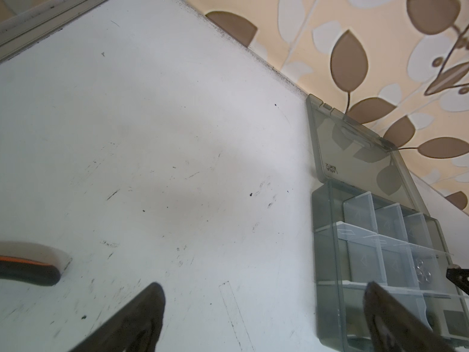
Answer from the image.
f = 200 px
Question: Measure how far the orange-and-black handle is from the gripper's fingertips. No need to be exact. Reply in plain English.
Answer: approx 7 inches

